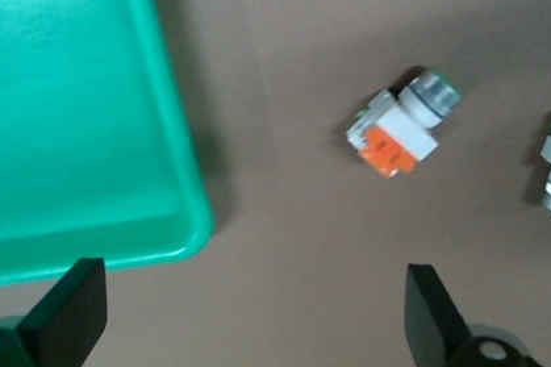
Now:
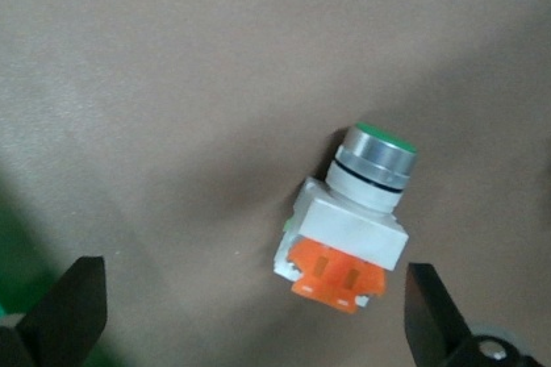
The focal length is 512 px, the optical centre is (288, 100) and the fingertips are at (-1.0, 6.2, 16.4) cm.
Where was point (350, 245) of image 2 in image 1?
[402, 139]
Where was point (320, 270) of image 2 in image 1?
[379, 148]
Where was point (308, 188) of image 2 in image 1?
[385, 97]
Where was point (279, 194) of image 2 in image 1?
[362, 93]
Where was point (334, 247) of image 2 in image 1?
[392, 138]
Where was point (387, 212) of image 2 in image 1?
[430, 127]
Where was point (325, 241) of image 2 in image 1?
[388, 133]
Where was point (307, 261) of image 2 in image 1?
[373, 140]
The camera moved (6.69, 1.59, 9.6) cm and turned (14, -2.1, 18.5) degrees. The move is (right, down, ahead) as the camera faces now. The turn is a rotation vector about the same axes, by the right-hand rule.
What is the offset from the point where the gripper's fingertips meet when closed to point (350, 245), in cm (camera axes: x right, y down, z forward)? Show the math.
Same point in image 1: (402, 139)
Lens distortion: small
Corrected for the turn = (402, 139) rotated by (-14, 2.1, -18.5) degrees = (454, 224)
Shift in x = 454 - 350 = 104 px
Pixels from centre = 454 - 288 = 166 px
Depth = (focal length · move right - pixels from centre · move ahead) / shift = (512 · 6.69 - 166 · 9.6) / 104 = (3425.28 - 1593.6) / 104 = 1831.68 / 104 = 17.6 cm
Right of the camera = (x - centre x) · depth / focal length = (350 - 288) · 17.6 / 512 = 2.1 cm
Down from the camera = (y - centre y) · depth / focal length = (245 - 100) · 17.6 / 512 = 5.0 cm
From the fingertips = (right, down, depth) - fingertips = (2.1, 5.0, 17.6) - (-1.0, 6.2, 16.4) = (3.1, -1.2, 1.2) cm
Is that point where the fingertips would close? maybe
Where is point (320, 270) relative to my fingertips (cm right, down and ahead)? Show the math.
Same point in image 1: (379, 148)
Lens distortion: small
Corrected for the turn = (379, 148) rotated by (-14, 2.1, -18.5) degrees = (435, 241)
Shift in x = 435 - 320 = 115 px
Pixels from centre = 435 - 288 = 147 px
Depth = (focal length · move right - pixels from centre · move ahead) / shift = (512 · 6.69 - 147 · 9.6) / 115 = (3425.28 - 1411.2) / 115 = 2014.08 / 115 = 17.5 cm
Right of the camera = (x - centre x) · depth / focal length = (320 - 288) · 17.5 / 512 = 1.1 cm
Down from the camera = (y - centre y) · depth / focal length = (270 - 100) · 17.5 / 512 = 5.8 cm
From the fingertips = (right, down, depth) - fingertips = (1.1, 5.8, 17.5) - (-1.0, 6.2, 16.4) = (2.1, -0.4, 1.1) cm
Is that point where the fingertips would close? maybe
